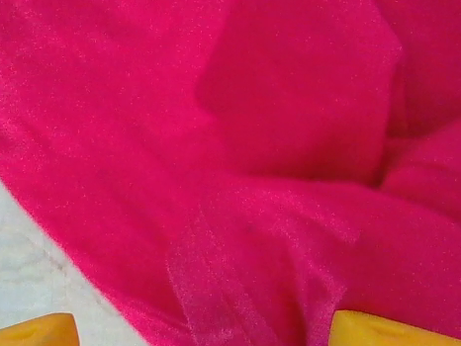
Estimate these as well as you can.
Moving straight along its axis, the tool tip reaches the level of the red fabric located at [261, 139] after 50 millimetres.
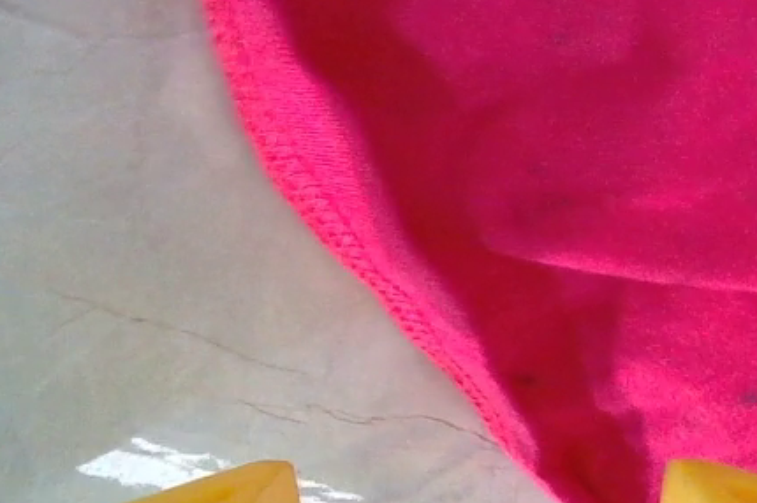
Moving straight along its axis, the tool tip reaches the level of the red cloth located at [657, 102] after 37 millimetres.
